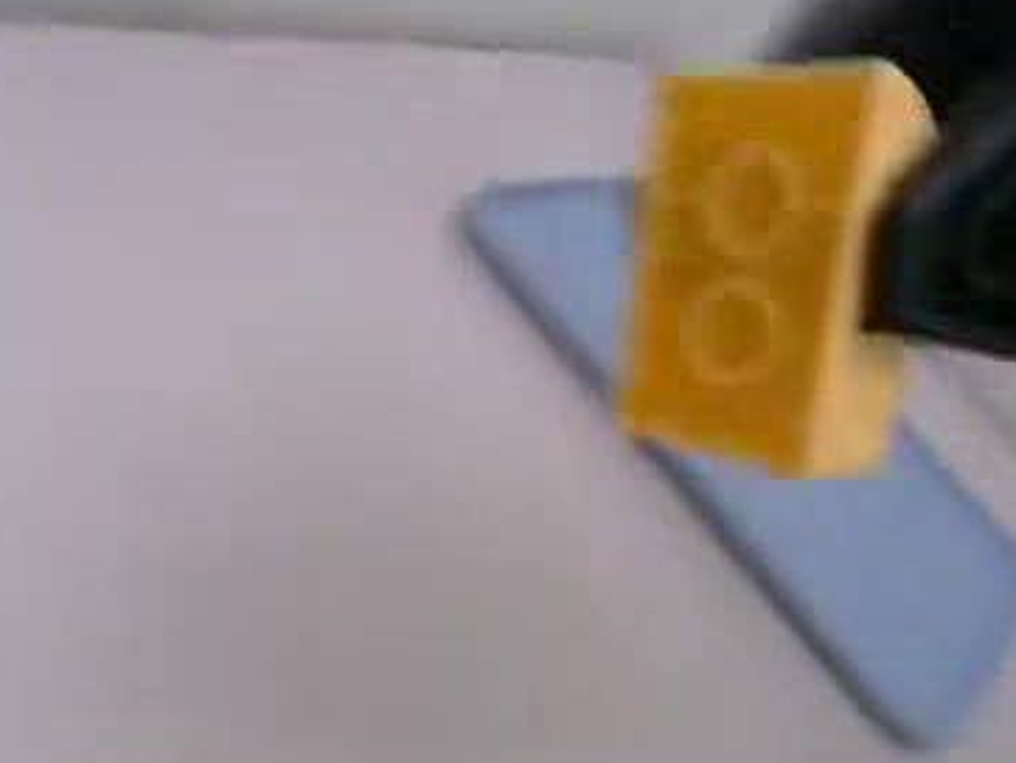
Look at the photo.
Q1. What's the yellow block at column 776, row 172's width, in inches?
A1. 1.1 inches

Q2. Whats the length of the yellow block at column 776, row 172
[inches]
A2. 1.8 inches

